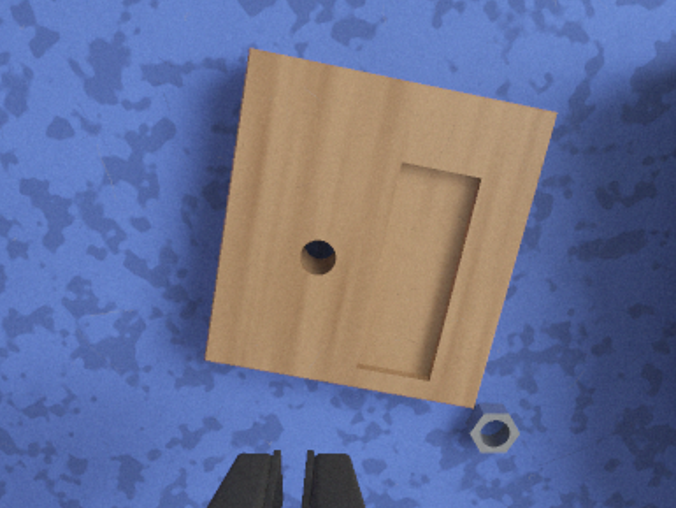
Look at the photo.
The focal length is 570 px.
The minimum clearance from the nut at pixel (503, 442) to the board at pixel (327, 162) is 9 millimeters.
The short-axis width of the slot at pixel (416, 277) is 20 millimeters.
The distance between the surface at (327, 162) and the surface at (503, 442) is 98 millimeters.
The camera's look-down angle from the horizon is 77°.
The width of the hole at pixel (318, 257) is 9 millimeters.
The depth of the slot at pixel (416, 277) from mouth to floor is 3 millimeters.
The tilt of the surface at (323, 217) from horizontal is 0°.
